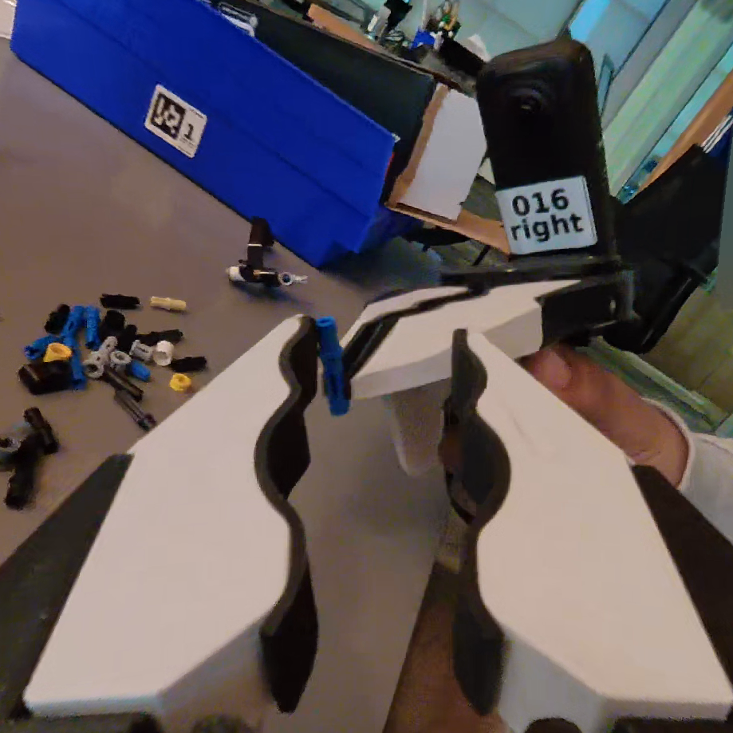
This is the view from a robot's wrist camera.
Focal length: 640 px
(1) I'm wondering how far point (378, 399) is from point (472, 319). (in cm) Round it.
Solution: The real-world distance between point (472, 319) and point (378, 399) is approximately 17 centimetres.
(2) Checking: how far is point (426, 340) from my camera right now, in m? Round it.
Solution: The camera is separated from point (426, 340) by 0.16 metres.
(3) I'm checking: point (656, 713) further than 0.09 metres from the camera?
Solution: no
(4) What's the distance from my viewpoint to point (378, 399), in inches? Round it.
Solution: Looking through the camera, point (378, 399) is about 13 inches away.
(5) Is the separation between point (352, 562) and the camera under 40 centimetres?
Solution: yes
